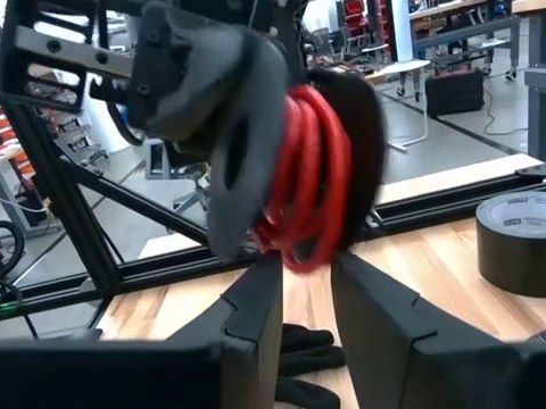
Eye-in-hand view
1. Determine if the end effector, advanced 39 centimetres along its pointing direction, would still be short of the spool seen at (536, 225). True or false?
false
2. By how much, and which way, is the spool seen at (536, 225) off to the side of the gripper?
Probably 264 millimetres right.
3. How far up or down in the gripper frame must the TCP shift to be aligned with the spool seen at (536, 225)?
The gripper should go 102 millimetres down.
